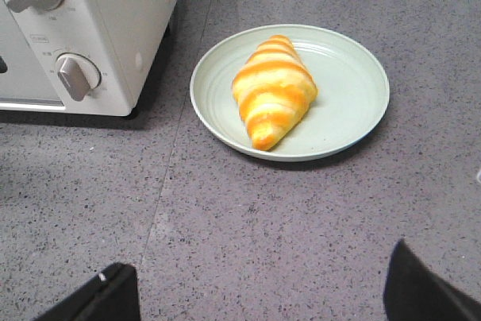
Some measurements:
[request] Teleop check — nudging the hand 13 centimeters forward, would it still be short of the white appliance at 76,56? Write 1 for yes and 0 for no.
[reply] 1
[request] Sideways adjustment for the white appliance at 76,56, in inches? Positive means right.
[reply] -5.7
